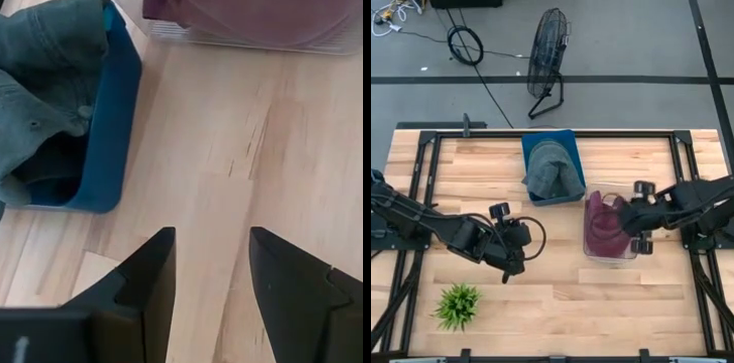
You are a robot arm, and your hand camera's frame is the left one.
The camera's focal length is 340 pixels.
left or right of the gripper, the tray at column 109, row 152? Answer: My answer: left.
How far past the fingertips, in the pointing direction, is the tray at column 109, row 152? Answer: The tray at column 109, row 152: 18.3 centimetres.
